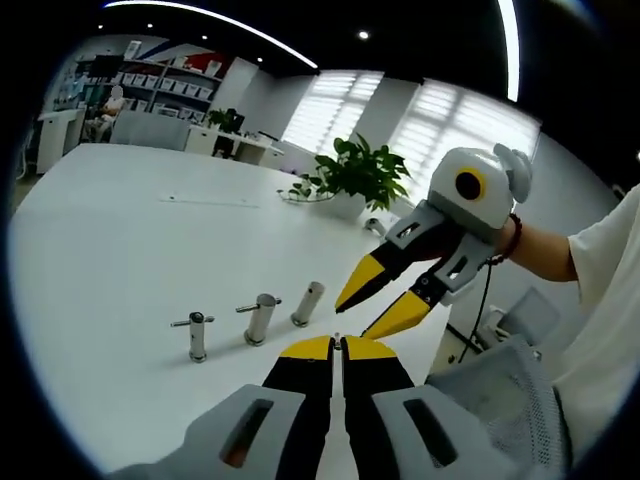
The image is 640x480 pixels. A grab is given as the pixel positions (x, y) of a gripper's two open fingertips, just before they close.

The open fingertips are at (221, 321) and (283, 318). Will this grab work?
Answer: Yes

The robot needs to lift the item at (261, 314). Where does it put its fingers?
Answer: [[241, 304], [275, 338]]

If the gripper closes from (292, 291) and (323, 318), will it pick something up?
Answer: No

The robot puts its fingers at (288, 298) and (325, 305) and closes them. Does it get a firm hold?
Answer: Yes

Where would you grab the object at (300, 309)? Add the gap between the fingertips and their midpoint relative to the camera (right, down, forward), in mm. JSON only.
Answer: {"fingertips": [[290, 301], [323, 304]], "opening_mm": 48, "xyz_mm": [-33, 77, 265]}

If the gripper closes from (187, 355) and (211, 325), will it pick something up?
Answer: Yes

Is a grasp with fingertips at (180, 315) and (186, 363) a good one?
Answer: Yes

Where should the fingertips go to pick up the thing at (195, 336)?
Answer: [[160, 337], [225, 341]]

